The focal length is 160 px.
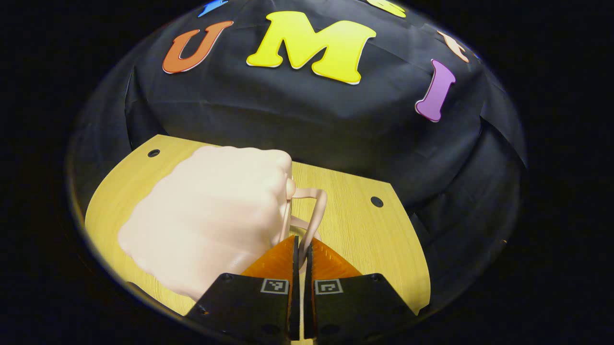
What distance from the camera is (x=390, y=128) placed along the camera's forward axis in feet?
1.408

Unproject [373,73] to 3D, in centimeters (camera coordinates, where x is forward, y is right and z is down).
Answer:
(31.3, 19.5, -33.0)

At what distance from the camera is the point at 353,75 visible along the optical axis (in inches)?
12.86

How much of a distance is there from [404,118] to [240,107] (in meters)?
0.532

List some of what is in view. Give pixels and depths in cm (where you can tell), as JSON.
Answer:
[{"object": "pale pink suitcase", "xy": [211, 211]}, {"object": "wooden table", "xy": [364, 239], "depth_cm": 34.9}]

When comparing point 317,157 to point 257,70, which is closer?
point 257,70

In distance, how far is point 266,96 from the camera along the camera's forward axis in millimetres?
379

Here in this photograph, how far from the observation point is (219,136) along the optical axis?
46.6 cm

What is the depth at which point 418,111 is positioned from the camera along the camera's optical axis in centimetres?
37.2

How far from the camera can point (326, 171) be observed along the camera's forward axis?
1.794ft

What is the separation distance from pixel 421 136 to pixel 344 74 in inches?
14.89

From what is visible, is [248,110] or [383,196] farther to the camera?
[383,196]

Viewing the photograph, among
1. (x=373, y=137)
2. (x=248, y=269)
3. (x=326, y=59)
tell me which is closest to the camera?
(x=248, y=269)

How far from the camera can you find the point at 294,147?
0.500 meters

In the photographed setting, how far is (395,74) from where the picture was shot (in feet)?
0.994

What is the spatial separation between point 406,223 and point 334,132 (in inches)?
16.98

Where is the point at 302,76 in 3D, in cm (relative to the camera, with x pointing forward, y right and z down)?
(33.8, -1.1, -30.7)

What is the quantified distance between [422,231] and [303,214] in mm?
666
